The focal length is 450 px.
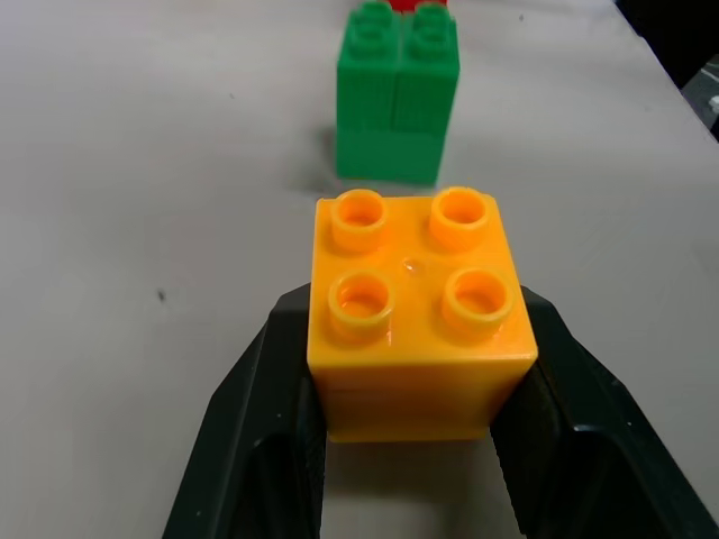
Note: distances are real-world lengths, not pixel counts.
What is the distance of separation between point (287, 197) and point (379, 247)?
0.074m

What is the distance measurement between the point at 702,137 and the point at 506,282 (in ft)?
0.522

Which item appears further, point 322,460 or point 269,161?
point 269,161

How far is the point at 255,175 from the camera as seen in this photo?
0.480ft

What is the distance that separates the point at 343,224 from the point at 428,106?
0.065m

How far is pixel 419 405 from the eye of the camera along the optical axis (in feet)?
0.246

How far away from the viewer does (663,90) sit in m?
0.189

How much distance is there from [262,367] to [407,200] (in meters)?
0.038

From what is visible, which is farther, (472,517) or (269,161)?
(269,161)

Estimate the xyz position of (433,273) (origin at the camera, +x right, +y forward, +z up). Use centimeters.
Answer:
(1.2, 7.2, 0.0)

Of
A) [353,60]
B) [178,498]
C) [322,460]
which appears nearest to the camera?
[178,498]

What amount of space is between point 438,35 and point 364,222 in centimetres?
7.1

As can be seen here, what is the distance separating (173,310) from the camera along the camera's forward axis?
0.368 ft

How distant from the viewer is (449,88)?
11.6cm

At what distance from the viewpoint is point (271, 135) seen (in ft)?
0.521

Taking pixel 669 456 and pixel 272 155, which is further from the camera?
pixel 272 155

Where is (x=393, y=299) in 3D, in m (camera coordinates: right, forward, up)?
(0.005, 0.064, -0.004)

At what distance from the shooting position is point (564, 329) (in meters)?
0.075

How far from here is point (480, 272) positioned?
67mm

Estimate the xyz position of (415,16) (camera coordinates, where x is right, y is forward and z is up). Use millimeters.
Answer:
(16, 124, 72)

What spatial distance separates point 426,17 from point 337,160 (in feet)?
0.154

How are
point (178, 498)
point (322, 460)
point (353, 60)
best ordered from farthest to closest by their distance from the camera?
point (353, 60) > point (322, 460) > point (178, 498)

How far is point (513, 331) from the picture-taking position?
0.219 feet
